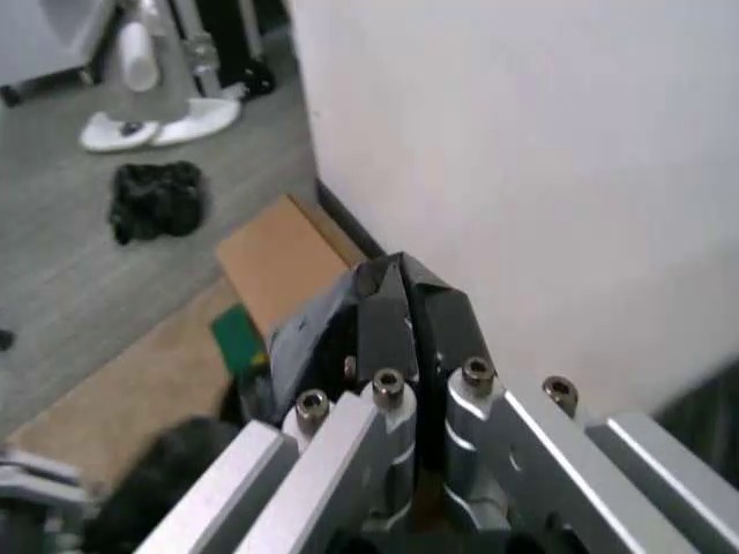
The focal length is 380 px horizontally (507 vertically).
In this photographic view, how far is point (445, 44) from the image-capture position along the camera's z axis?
37.0 centimetres

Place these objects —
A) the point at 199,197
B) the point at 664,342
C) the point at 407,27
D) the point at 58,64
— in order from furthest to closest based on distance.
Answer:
the point at 58,64, the point at 199,197, the point at 407,27, the point at 664,342

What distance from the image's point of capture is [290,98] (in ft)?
3.68

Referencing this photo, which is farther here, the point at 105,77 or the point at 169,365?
the point at 105,77

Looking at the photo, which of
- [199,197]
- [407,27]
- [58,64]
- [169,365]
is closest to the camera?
[407,27]

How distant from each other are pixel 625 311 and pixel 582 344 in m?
0.07

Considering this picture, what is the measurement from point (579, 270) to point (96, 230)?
1051mm

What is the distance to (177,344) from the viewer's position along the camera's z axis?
2.399ft

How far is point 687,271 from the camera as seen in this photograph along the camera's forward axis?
0.878ft

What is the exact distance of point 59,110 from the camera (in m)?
1.25

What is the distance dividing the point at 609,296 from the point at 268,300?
524mm

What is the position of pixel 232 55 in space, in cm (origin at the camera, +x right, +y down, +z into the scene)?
(-37.7, -47.1, 105.7)

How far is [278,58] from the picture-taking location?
4.087 ft

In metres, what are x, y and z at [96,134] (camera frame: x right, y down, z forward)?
(-0.814, -0.324, 1.120)

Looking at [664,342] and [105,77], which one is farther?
[105,77]

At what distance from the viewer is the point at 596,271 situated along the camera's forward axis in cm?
33.5

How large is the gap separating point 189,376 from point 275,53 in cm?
91.2

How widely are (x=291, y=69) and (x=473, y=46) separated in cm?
99.1

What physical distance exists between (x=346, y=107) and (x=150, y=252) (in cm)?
56.4

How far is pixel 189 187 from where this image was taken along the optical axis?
0.92m

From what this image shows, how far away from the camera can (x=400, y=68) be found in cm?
44.7

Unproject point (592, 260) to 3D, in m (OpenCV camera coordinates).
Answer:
(0.204, -0.012, 0.334)

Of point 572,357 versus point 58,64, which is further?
point 58,64
